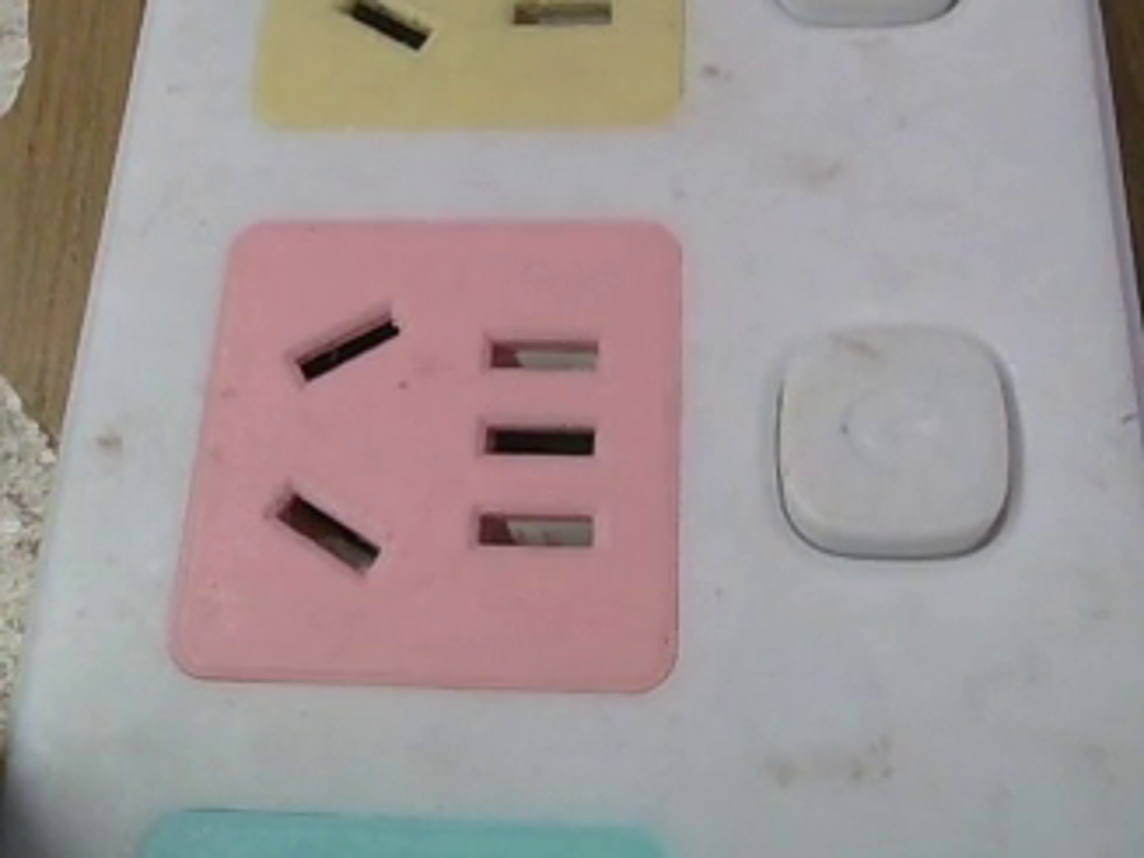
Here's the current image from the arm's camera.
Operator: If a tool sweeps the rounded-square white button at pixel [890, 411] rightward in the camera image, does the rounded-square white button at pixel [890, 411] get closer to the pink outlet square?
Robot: no
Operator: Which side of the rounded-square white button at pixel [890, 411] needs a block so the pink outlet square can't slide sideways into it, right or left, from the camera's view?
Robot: left
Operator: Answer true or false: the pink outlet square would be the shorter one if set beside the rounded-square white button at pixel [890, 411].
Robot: false
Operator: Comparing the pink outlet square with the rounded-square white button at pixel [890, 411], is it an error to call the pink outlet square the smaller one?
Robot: yes
